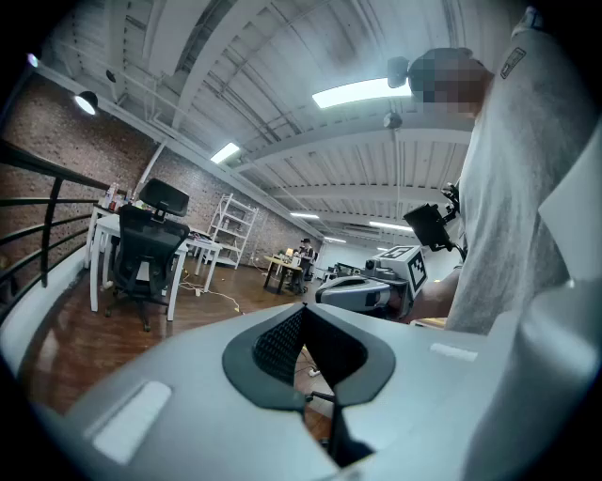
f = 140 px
Report the depth value at the spot at pixel (x=190, y=294). Roughly is fine. 157 cm
Give me the depth of the spot at pixel (x=339, y=211). Roughly is fine. 476 cm
I want to know how far the spot at pixel (x=185, y=188) is from the camera. Roughly is fine. 288 cm
Is it the spot at pixel (x=302, y=188) or the spot at pixel (x=396, y=131) that's farther from the camera? the spot at pixel (x=302, y=188)
I'd like the distance from the camera to the spot at pixel (x=407, y=272). Roughly is fine. 18 cm
